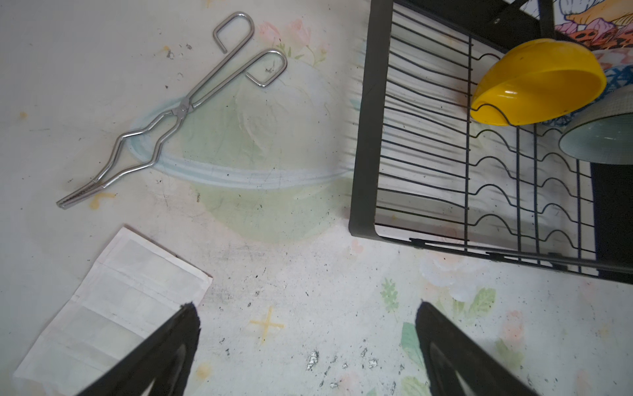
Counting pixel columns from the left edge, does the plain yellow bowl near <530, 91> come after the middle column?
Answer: Yes.
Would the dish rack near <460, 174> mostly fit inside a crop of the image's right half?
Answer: Yes.
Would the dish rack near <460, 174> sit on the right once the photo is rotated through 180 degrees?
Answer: No.
